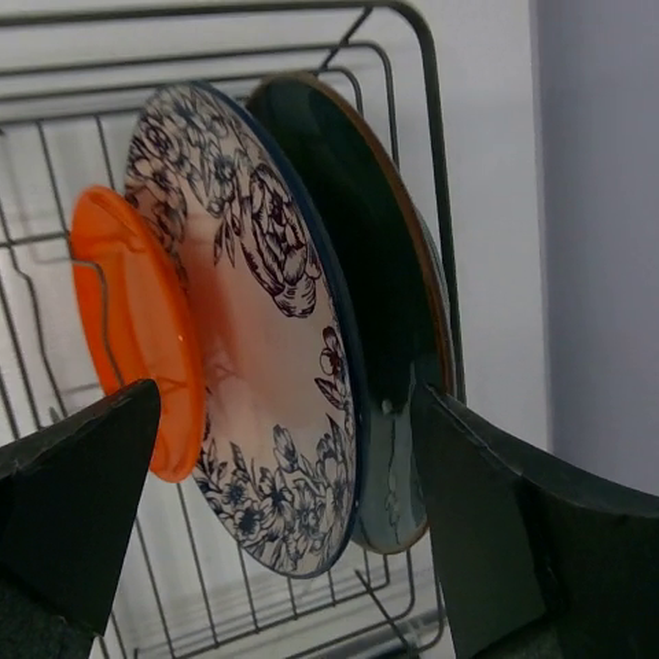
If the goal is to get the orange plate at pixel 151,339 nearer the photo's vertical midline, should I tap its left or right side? left
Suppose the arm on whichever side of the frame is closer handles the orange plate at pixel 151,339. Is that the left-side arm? yes
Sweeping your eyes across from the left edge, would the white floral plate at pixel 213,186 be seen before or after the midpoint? before
